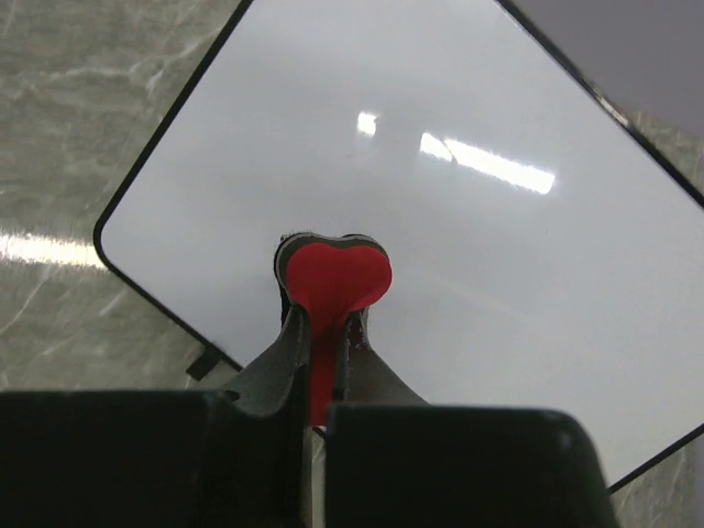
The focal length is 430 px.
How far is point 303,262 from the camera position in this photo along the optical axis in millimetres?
132

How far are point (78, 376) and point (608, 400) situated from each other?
397 mm

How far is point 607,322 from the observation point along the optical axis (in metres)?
0.31

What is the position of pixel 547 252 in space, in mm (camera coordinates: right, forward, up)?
(141, 306, 10)

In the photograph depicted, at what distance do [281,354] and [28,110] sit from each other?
0.32m

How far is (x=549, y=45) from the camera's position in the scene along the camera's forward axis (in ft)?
0.88

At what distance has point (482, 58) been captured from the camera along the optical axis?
0.27 m

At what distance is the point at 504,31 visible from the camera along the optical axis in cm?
26.9

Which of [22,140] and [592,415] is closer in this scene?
[22,140]

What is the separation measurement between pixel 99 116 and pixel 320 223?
191mm

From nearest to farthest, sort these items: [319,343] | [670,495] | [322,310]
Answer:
[319,343], [322,310], [670,495]

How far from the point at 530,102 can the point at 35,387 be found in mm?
383

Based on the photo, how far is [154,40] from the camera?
0.34 metres

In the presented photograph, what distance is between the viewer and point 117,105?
324 mm

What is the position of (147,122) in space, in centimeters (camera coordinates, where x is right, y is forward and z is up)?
(-15.8, 33.3, 11.2)

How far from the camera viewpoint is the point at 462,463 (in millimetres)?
32

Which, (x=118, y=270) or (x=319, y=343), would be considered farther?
(x=118, y=270)

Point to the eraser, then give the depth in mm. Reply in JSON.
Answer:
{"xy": [333, 275], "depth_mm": 133}
